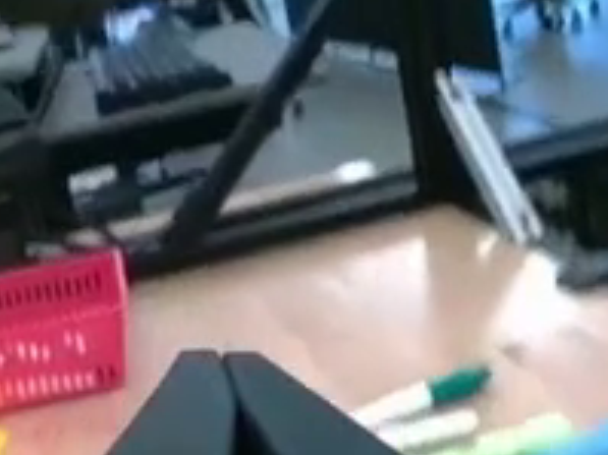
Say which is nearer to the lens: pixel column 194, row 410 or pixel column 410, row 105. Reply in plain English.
Comparing pixel column 194, row 410 and pixel column 410, row 105, the smaller distance from the camera belongs to pixel column 194, row 410.

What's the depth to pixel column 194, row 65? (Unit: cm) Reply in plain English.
From where the picture was taken, pixel column 194, row 65 is about 118.3 cm away.

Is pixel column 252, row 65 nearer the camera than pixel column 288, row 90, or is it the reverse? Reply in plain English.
Between pixel column 252, row 65 and pixel column 288, row 90, the lens is nearest to pixel column 288, row 90.

